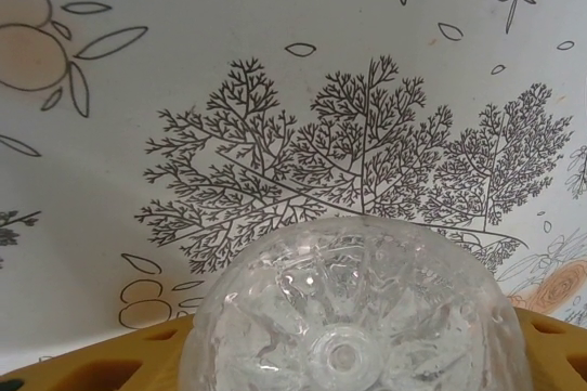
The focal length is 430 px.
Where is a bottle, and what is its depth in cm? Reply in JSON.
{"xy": [354, 324], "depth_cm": 7.3}
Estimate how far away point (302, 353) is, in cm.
7.1
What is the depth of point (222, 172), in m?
0.083
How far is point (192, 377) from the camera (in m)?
0.072
